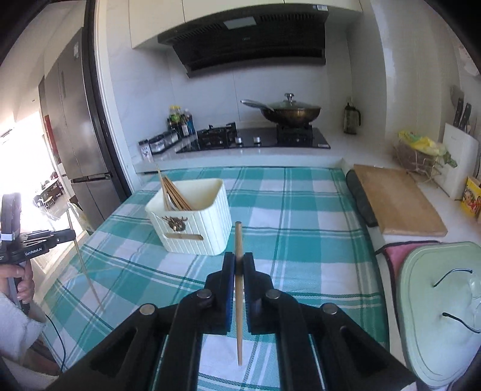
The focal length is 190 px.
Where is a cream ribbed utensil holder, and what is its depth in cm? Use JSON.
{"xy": [204, 223], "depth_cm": 34.4}
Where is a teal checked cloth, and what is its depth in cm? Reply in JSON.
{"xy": [300, 229], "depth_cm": 42.8}
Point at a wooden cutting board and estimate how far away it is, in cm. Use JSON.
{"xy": [396, 198], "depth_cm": 33.2}
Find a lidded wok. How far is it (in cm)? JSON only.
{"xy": [288, 113], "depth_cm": 73.2}
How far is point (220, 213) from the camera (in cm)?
37.8
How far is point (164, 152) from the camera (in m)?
0.971
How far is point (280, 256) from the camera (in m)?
0.371
